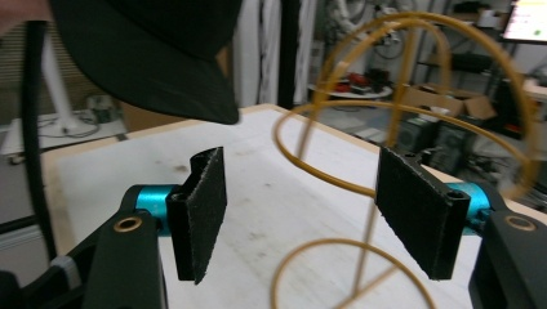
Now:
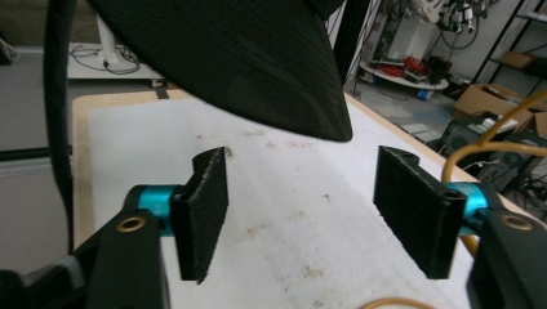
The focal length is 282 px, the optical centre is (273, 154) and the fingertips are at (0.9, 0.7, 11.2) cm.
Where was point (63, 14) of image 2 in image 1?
[33, 83]
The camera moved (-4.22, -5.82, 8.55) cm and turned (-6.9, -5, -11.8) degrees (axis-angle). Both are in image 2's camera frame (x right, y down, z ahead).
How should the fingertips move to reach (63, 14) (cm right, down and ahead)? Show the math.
Same point in image 1: (33, 83)
Lens distortion: small, but the point shifts too little to triangulate reliably
Depth by eye ≈ 18.7 cm
Right of the camera ≈ -14.1 cm
Down from the camera ≈ -9.4 cm
From the fingertips = (right, down, depth) - fingertips = (-14.1, -9.4, 18.7) - (0.9, 0.7, 11.2) = (-15.0, -10.1, 7.5) cm
Between the fingers? no
